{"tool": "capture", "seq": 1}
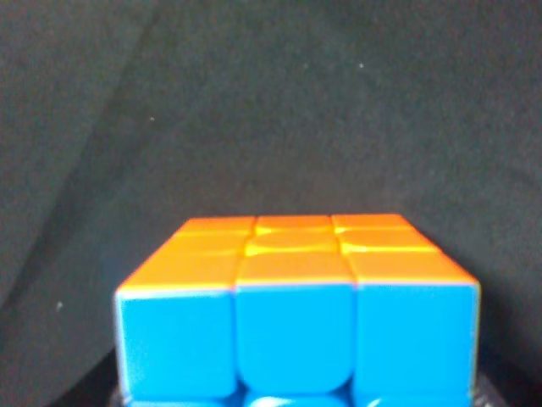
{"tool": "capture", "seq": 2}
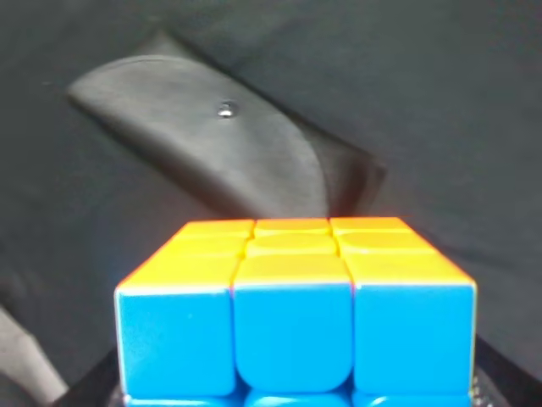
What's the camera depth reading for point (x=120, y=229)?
32.1 cm
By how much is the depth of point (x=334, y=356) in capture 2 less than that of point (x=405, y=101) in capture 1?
5.7 cm
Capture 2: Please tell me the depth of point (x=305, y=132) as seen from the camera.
26.4 cm
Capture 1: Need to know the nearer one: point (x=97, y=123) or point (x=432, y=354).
point (x=432, y=354)
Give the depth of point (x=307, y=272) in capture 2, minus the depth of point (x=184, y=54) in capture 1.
-5.8 cm
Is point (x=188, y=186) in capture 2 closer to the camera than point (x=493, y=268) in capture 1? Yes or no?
no
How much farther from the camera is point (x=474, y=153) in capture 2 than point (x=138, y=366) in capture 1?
18.8 cm
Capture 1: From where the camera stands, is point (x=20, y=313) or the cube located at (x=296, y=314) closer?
the cube located at (x=296, y=314)
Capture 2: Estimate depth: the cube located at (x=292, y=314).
8.3 cm
